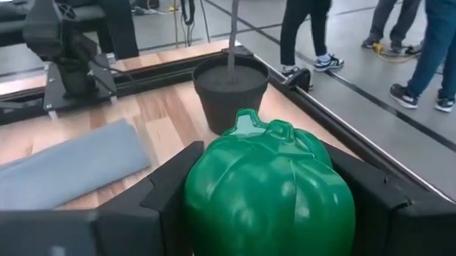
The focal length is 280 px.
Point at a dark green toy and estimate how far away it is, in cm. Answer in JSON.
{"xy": [270, 201], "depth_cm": 6.0}
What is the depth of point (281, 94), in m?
0.566
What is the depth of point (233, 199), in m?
0.062
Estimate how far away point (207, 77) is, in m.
0.446
